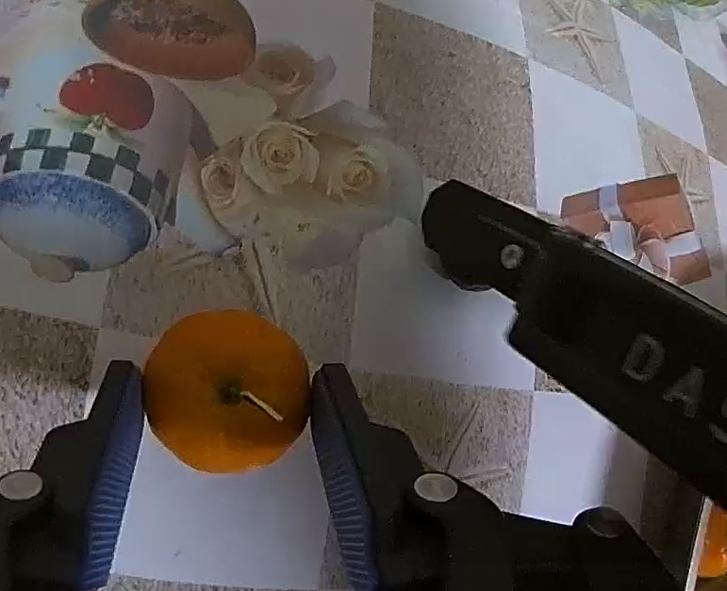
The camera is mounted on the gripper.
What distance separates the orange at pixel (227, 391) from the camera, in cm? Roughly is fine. 11 cm
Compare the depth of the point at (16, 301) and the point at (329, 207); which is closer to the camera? the point at (16, 301)
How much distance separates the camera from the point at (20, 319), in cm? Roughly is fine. 12 cm
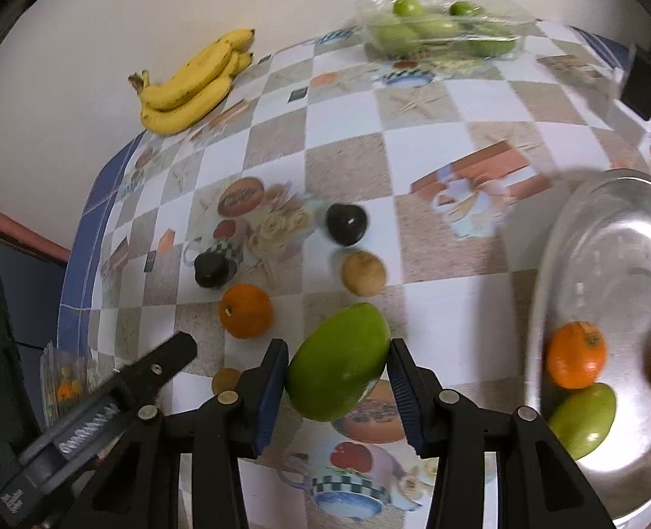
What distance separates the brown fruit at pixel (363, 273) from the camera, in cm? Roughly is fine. 15 cm
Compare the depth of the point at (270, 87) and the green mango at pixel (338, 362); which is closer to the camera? the green mango at pixel (338, 362)
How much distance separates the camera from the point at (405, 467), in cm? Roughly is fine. 12 cm
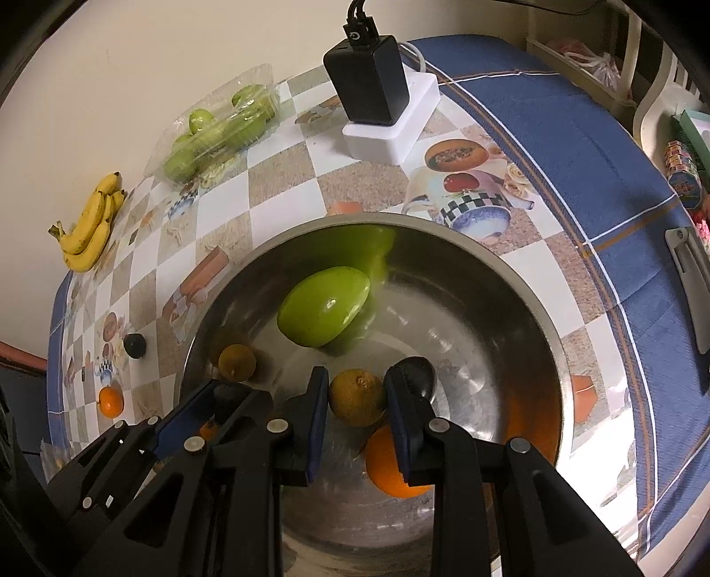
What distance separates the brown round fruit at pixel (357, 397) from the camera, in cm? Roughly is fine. 11 cm
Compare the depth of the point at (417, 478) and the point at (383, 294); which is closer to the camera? the point at (417, 478)
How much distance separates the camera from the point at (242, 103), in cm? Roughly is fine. 20 cm
